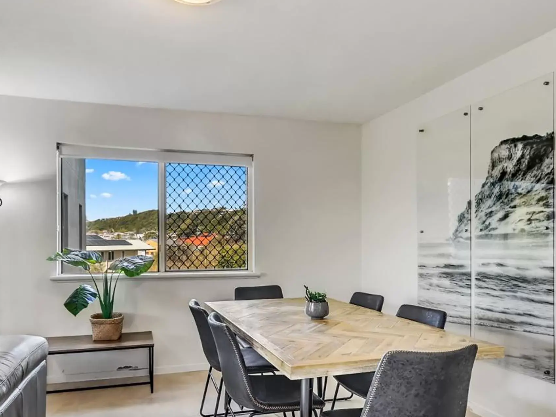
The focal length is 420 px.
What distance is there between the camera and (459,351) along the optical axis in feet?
4.96

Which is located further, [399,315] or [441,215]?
[441,215]

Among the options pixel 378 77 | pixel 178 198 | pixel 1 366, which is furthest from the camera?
pixel 178 198

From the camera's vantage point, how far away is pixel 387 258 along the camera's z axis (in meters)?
3.98

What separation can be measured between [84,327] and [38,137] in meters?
1.66

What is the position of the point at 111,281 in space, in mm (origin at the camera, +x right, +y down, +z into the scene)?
(-1479, 651, 3640)

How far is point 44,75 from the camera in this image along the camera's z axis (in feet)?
10.1

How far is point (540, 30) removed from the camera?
257 centimetres

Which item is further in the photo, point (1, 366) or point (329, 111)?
point (329, 111)

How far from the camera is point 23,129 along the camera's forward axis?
11.5 ft

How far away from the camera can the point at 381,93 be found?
11.7 ft

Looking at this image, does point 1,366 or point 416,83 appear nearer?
point 1,366

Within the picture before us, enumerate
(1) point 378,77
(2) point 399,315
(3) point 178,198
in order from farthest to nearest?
(3) point 178,198 > (1) point 378,77 > (2) point 399,315

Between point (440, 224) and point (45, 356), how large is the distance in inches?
111

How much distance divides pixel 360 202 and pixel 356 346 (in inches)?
111

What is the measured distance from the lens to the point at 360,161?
4.51 metres

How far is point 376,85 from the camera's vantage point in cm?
338

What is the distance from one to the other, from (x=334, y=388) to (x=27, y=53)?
11.0 ft

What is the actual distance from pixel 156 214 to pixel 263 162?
1.14 m

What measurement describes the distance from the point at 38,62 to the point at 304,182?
2.48 m

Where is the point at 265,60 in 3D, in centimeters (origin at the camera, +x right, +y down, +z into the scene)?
(-9, -98, 288)

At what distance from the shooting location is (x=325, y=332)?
2029 millimetres

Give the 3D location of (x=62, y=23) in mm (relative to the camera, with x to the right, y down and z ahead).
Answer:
(-1198, -1015, 2358)
